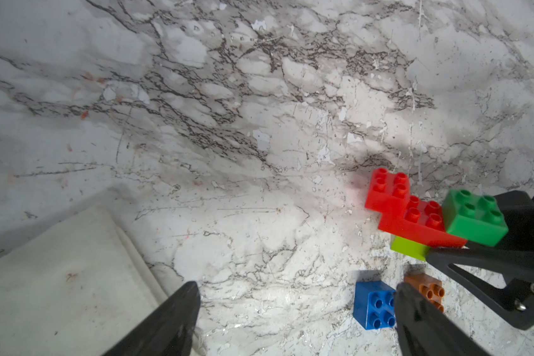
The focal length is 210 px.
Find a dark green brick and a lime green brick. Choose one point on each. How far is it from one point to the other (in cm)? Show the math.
Dark green brick: at (474, 217), depth ≈ 14.9 cm
Lime green brick: at (409, 248), depth ≈ 17.6 cm
Offset in the image plane ≈ 4.3 cm
Depth offset = 17.6 − 14.9 = 2.7 cm
Distance = √(offset in the image plane² + depth offset²) = √(4.3² + 2.7²) = 5.1 cm
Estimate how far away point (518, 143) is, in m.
0.299
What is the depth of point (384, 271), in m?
0.217
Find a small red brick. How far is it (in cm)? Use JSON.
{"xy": [387, 187], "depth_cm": 17.1}
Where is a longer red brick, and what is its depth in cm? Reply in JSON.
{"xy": [422, 221], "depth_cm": 16.6}
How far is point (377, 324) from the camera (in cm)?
18.7
